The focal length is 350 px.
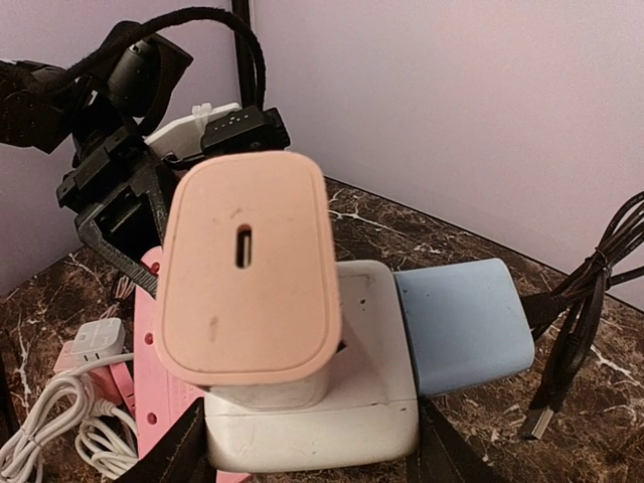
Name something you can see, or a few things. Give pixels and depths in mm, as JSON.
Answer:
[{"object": "blue plug", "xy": [463, 322], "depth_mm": 99}, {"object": "white cube adapter", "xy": [342, 403], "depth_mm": 78}, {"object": "pink plug", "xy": [247, 267], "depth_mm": 54}]

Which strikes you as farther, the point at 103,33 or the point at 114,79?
the point at 103,33

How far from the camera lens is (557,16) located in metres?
0.323

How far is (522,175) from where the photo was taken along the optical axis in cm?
47.9

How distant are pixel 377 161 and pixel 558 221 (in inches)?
14.30

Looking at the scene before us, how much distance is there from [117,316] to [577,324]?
0.495m

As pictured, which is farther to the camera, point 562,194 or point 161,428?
point 562,194

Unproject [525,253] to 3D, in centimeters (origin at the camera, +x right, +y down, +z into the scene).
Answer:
(37.6, 1.9, 52.9)

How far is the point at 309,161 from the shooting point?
6.6 cm

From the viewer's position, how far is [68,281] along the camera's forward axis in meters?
0.490

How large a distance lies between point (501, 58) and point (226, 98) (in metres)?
0.620

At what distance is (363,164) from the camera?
0.694 metres

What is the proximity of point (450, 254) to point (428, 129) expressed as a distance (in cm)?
22.2

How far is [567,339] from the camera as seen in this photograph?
0.107 m

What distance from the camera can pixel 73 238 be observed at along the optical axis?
58.9 centimetres

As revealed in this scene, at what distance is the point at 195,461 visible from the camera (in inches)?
2.85

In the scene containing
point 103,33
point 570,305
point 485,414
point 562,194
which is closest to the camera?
point 570,305

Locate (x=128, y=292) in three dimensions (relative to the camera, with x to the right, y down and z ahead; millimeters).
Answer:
(-266, 72, 446)
